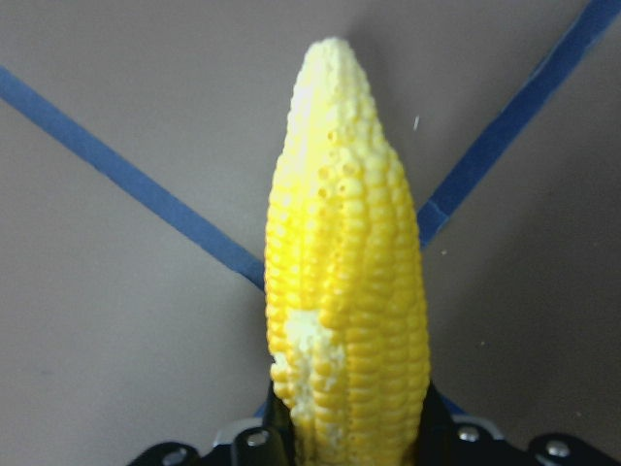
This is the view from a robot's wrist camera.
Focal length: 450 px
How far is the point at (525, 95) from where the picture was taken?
5.9 in.
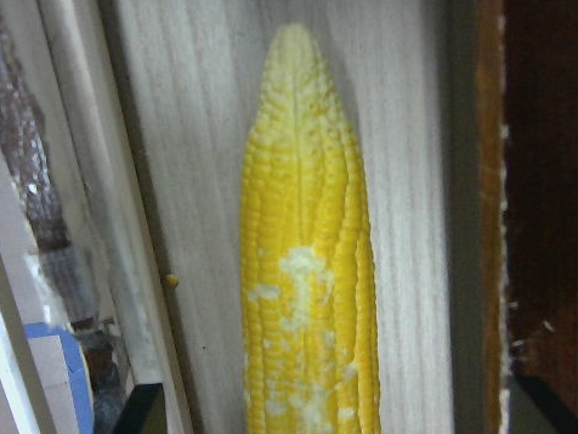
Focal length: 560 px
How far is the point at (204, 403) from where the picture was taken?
9.6 in.
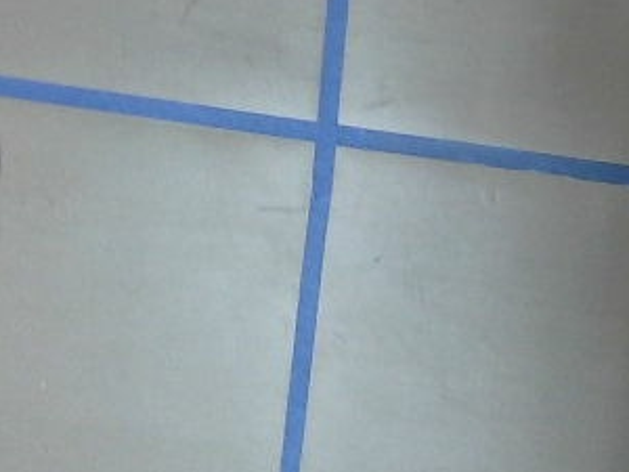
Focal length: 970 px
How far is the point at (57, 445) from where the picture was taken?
20.9 in.
